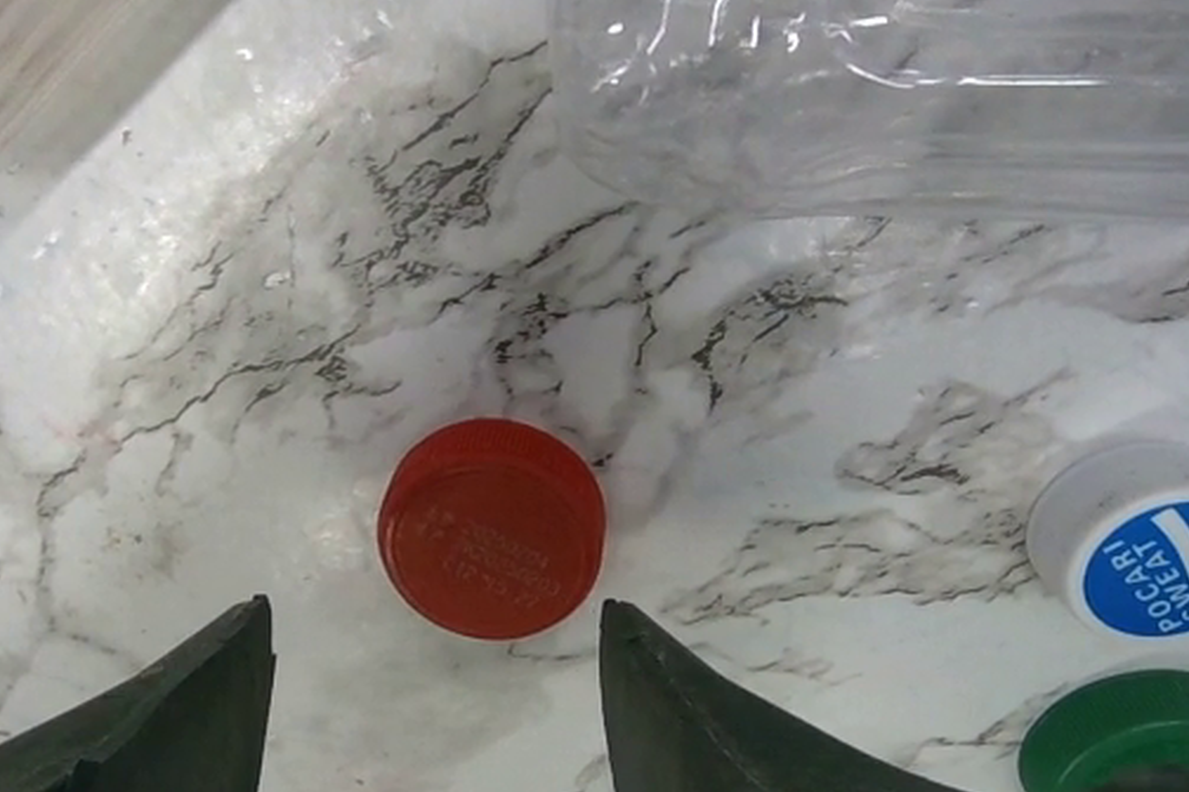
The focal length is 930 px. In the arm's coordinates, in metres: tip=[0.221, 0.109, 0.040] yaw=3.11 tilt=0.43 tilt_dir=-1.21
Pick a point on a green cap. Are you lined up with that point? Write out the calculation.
Green cap: at (1135, 722)
Going straight down, the gripper lands at: (452, 575)
Offset right in the picture: about 0.121 m
Offset up in the picture: about -0.024 m
Picture right, in the arm's axes = (cos(yaw), sin(yaw)) = (cos(3.11), sin(3.11)) = (-1.000, 0.032)
Picture up, in the arm's axes = (-sin(yaw), cos(yaw)) = (-0.032, -1.000)
Move = offset right * picture right + offset up * picture up = 0.121 * (-1.000, 0.032) + (-0.024) * (-0.032, -1.000) = (-0.120, 0.028) m
Goal = tip + move = (0.221, 0.109) + (-0.120, 0.028) = (0.101, 0.137) m
Length of the move = sqrt((-0.120)^2 + 0.028^2) = 0.123 m
Lined up (within 0.02 m)? 0.123 >= 0.02, so no
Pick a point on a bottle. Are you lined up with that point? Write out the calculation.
Bottle: at (741, 74)
Going straight down, the gripper lands at: (452, 575)
Offset right in the picture: about 0.042 m
Offset up in the picture: about 0.080 m
Picture right, in the arm's axes = (cos(yaw), sin(yaw)) = (cos(3.11), sin(3.11)) = (-1.000, 0.032)
Picture up, in the arm's axes = (-sin(yaw), cos(yaw)) = (-0.032, -1.000)
Move = offset right * picture right + offset up * picture up = 0.042 * (-1.000, 0.032) + 0.080 * (-0.032, -1.000) = (-0.045, -0.079) m
Goal = tip + move = (0.221, 0.109) + (-0.045, -0.079) = (0.176, 0.030) m
Length of the move = sqrt((-0.045)^2 + (-0.079)^2) = 0.091 m
Lined up (within 0.02 m)? 0.091 >= 0.02, so no
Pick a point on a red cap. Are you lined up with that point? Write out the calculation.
Red cap: at (491, 517)
Going straight down, the gripper lands at: (452, 575)
Offset right in the picture: about 0.008 m
Offset up in the picture: about 0.012 m
Picture right, in the arm's axes = (cos(yaw), sin(yaw)) = (cos(3.11), sin(3.11)) = (-1.000, 0.032)
Picture up, in the arm's axes = (-sin(yaw), cos(yaw)) = (-0.032, -1.000)
Move = offset right * picture right + offset up * picture up = 0.008 * (-1.000, 0.032) + 0.012 * (-0.032, -1.000) = (-0.008, -0.012) m
Goal = tip + move = (0.221, 0.109) + (-0.008, -0.012) = (0.213, 0.097) m
Length of the move = sqrt((-0.008)^2 + (-0.012)^2) = 0.014 m
Lined up (within 0.02 m)? 0.014 < 0.02, so yes
